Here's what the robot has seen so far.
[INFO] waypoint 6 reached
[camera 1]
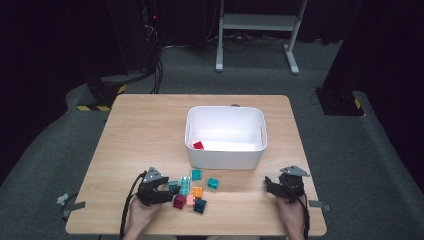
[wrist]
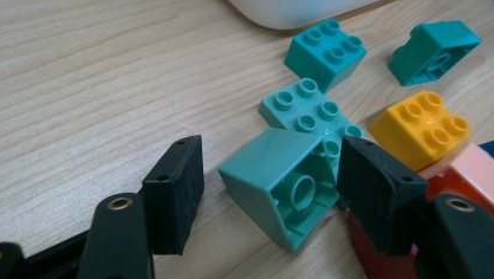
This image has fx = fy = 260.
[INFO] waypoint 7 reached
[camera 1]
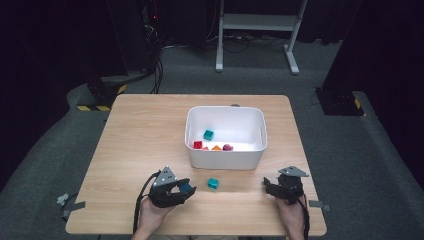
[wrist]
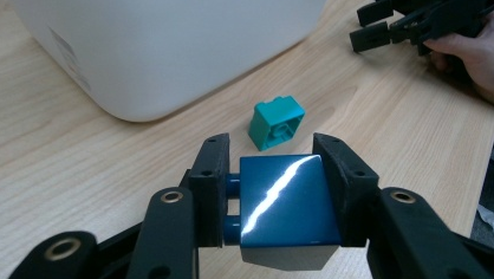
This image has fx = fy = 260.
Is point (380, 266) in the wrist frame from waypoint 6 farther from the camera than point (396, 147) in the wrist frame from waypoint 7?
no
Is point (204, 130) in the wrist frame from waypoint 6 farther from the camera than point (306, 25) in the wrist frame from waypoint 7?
no
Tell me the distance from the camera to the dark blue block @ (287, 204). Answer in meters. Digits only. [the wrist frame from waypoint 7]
0.084
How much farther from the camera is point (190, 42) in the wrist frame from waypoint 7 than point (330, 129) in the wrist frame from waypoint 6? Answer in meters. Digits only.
0.029
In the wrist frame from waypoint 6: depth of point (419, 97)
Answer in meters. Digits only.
0.132
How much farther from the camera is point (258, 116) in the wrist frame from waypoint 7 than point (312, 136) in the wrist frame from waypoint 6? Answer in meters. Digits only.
0.097
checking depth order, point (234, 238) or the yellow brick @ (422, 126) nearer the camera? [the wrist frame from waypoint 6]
point (234, 238)
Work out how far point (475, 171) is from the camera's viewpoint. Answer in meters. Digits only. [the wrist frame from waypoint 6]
0.097
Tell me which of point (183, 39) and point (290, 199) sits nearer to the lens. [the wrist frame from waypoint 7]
point (290, 199)
